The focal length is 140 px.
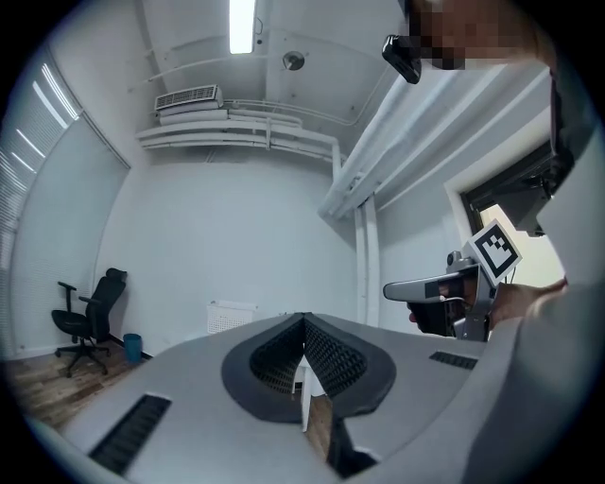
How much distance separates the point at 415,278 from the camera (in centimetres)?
91.8

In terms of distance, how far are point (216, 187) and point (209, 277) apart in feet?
3.510

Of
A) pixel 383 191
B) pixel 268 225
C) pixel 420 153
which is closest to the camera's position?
pixel 420 153

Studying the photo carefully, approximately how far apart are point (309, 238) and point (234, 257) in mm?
827

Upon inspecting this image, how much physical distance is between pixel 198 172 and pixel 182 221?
0.724 m

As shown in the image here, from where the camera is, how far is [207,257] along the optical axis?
131.3 centimetres

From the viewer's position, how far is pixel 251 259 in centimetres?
140.8

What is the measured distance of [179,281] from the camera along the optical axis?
1.178 metres

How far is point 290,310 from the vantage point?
134.6 cm

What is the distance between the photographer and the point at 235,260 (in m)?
1.371

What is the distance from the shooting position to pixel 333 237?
1.668 m

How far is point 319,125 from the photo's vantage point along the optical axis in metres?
1.678

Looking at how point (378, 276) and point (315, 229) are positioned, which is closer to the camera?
point (378, 276)

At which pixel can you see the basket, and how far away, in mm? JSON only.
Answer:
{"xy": [232, 317], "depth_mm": 848}

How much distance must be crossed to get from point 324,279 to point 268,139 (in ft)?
5.691

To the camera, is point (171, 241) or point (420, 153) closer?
point (420, 153)

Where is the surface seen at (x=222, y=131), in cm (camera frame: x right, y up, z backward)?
(-98.4, 136.8, -135.6)

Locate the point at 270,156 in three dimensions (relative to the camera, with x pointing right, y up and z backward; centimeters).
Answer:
(-45.5, 123.6, -183.1)
